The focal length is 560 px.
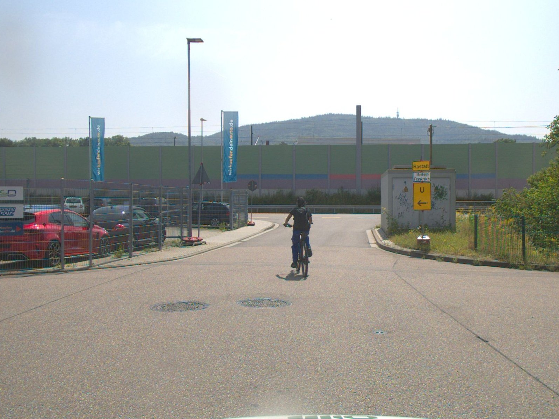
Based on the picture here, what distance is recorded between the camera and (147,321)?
7238 mm

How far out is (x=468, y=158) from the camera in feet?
191

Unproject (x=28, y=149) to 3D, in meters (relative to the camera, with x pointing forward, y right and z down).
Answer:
(66.13, -28.85, -6.61)

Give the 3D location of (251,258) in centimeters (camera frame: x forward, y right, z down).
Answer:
(1586, -80, 132)

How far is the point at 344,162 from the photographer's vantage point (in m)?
60.4

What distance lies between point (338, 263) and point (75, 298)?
286 inches

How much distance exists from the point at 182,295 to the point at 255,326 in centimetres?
264

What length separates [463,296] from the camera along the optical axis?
9.40 m

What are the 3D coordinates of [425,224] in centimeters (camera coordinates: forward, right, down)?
(2428, 632, 61)

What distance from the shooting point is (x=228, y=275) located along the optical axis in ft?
39.2

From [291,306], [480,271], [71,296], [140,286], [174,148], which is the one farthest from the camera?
[174,148]

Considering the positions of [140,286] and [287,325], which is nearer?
[287,325]

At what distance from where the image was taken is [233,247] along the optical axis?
67.2 ft

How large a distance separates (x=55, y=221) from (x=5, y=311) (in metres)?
6.02

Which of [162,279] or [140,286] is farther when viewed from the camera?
[162,279]

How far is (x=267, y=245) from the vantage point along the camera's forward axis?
830 inches

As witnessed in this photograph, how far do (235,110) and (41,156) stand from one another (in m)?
33.5

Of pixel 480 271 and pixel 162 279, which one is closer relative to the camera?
pixel 162 279

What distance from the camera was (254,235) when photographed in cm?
2743

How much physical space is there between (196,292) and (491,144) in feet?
178

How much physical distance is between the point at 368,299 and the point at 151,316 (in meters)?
3.44

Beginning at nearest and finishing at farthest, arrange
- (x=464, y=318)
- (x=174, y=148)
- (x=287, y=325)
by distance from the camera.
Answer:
(x=287, y=325), (x=464, y=318), (x=174, y=148)

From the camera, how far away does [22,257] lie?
1371 centimetres
